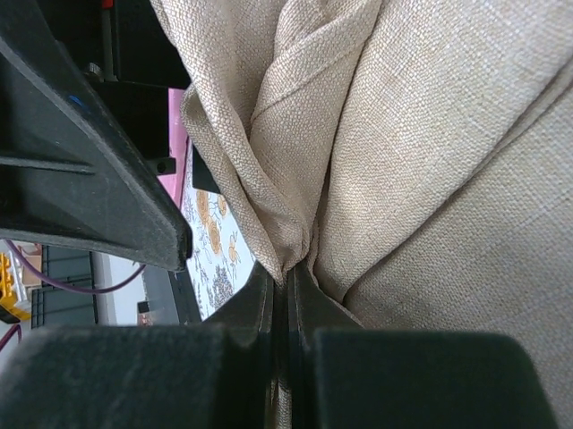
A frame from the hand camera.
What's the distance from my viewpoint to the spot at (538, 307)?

0.078 metres

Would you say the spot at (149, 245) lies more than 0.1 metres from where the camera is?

No

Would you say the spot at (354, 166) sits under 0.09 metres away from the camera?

No

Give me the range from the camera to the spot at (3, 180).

0.110 metres

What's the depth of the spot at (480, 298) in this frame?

0.091 metres

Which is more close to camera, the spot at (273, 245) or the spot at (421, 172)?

The spot at (421, 172)

